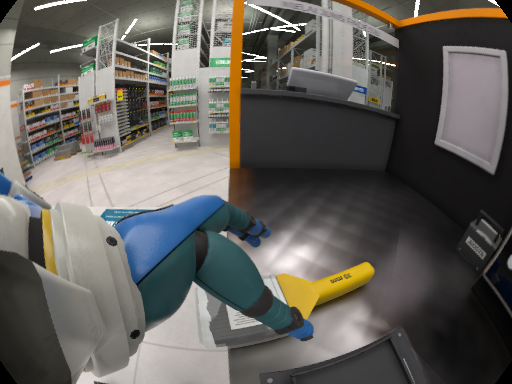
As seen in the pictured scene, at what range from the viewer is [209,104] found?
3777 mm

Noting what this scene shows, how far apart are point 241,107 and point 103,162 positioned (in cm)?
486.4

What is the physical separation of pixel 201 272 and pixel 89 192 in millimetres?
3450

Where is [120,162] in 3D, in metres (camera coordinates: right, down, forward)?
(-3.151, -0.686, 3.456)

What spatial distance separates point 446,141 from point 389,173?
0.335 metres

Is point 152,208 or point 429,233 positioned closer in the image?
point 429,233

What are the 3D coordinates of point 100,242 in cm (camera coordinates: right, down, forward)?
(-4.3, 1.4, 3.7)

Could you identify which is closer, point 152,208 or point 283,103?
point 283,103

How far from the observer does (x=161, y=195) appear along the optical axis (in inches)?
87.45

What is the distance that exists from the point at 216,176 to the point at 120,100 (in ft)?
13.772

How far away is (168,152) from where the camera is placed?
13.211 feet

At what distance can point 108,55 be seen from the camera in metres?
2.931

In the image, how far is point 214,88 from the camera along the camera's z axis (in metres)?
3.826

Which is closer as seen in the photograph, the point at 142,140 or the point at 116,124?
the point at 116,124

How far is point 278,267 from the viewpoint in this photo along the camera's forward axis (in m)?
0.267

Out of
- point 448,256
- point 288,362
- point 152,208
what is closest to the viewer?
point 288,362

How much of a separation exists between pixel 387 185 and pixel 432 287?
0.457 metres

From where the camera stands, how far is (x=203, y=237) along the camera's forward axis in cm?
8.4

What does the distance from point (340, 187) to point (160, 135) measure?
7.207m

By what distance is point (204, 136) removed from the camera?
4363 millimetres

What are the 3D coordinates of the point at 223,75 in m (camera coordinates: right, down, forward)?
(-0.763, -2.736, 3.699)

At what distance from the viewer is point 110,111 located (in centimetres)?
359.2

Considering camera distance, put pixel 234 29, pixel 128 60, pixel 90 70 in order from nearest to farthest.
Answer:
pixel 234 29, pixel 90 70, pixel 128 60
